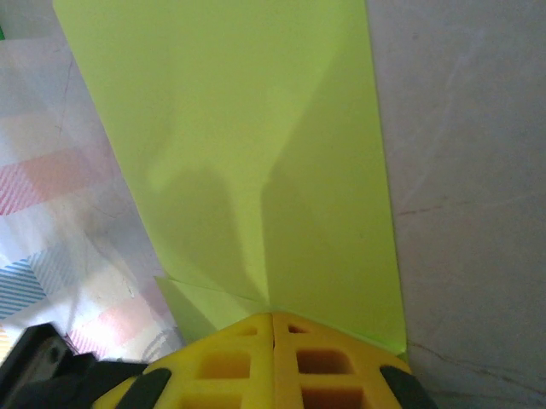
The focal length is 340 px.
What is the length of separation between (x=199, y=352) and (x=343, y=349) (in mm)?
30

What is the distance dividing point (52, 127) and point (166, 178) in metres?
0.104

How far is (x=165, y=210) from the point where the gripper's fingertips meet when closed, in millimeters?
54

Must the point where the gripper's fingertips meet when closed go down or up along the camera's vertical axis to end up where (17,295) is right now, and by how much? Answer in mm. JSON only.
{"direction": "down", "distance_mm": 134}

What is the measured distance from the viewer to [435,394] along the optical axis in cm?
6.4

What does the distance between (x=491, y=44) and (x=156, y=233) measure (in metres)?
0.116

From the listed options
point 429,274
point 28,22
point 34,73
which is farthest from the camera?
point 34,73

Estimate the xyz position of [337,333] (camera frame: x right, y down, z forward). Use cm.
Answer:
(1.6, 2.9, 7.6)

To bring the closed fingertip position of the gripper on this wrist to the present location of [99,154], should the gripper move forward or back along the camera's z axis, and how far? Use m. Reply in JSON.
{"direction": "forward", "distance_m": 0.043}

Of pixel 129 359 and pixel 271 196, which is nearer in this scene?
pixel 271 196

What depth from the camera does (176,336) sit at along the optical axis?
0.162m

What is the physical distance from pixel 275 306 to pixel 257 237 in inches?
0.84

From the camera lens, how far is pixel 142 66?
0.290 feet

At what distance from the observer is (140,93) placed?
0.094 meters

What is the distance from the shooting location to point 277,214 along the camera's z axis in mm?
74

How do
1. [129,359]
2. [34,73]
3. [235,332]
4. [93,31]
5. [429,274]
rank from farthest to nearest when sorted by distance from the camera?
[129,359], [34,73], [93,31], [235,332], [429,274]

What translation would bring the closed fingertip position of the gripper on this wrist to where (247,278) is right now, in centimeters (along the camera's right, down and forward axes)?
(-0.7, -1.5, 0.1)

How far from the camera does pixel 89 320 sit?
0.345m

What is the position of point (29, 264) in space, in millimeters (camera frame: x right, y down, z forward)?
(-427, 105, 591)

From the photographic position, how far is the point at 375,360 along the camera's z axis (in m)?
0.065

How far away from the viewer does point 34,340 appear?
0.433 ft

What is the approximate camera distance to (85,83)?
0.117 metres

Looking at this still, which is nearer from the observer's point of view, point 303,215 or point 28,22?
point 303,215

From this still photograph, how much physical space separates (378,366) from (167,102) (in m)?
0.078

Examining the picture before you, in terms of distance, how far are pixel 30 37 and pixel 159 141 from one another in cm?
9.3

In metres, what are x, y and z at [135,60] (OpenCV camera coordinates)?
(-0.036, -0.039, 0.089)

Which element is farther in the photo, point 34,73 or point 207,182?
point 34,73
